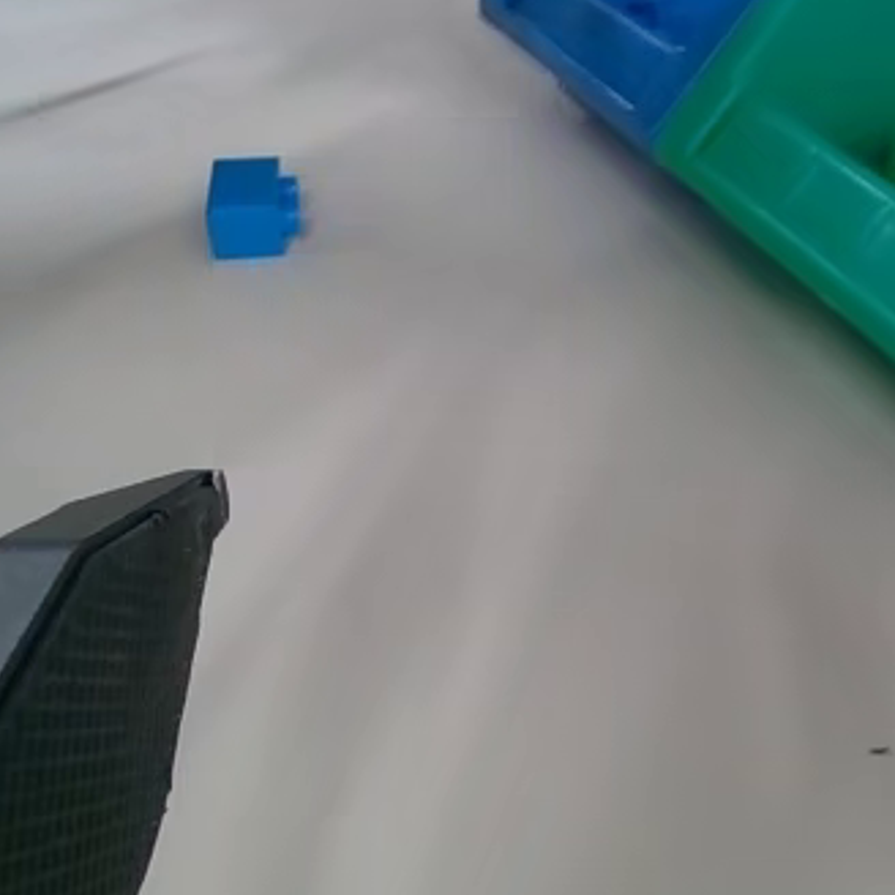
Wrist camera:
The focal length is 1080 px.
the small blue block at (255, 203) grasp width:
24mm
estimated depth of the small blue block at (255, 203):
283mm
